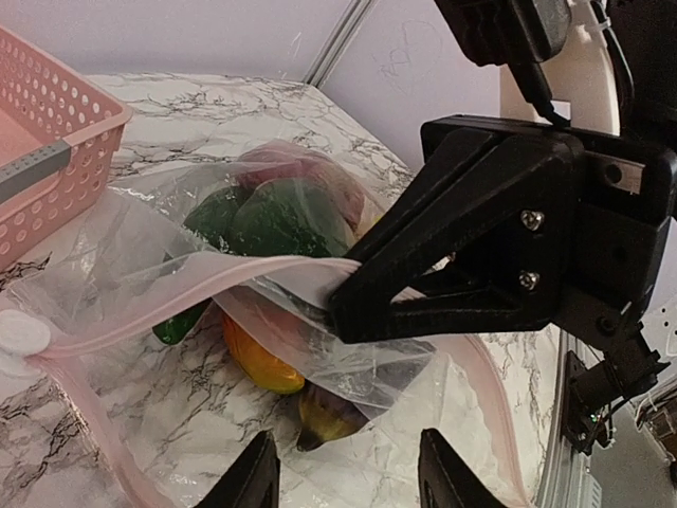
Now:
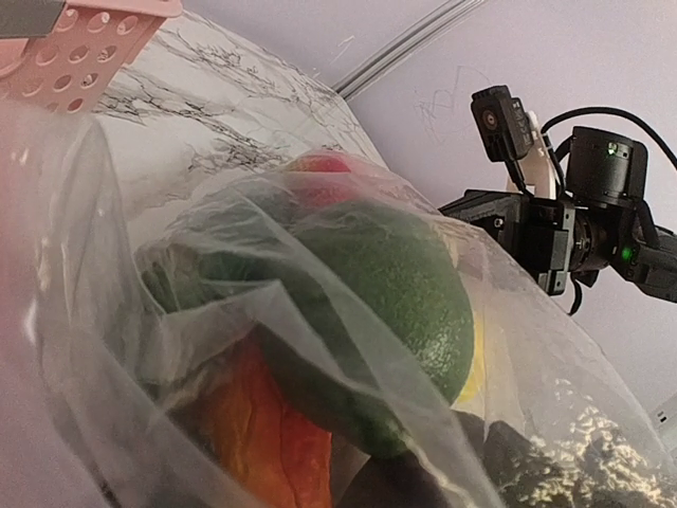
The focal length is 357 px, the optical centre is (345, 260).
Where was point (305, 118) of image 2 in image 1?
[274, 120]
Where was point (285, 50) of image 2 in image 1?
[246, 67]
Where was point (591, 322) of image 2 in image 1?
hidden
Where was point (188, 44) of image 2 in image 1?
[160, 103]
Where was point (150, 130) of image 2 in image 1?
[149, 179]
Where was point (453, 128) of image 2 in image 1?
[415, 79]
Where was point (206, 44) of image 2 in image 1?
[174, 96]
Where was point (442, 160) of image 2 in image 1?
[415, 110]
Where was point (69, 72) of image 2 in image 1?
[85, 171]
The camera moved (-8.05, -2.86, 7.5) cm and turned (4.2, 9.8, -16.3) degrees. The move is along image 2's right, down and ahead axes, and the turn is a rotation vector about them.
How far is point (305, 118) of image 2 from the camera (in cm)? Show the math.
Same point in image 1: (274, 120)
Lens distortion: too large to triangulate
Depth by eye ≈ 41.2 cm
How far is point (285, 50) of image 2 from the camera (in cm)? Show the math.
Same point in image 1: (246, 67)
Lens distortion: too large to triangulate
Depth by eye ≈ 49.2 cm
